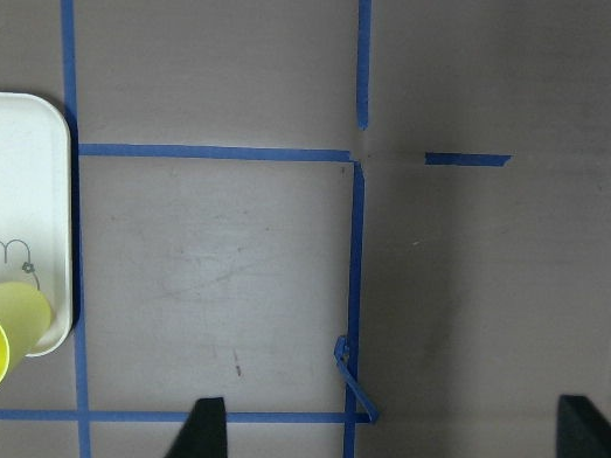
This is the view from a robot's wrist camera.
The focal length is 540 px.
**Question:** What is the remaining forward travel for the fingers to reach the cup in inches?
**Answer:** 9.7 inches

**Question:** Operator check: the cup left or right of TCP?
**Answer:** left

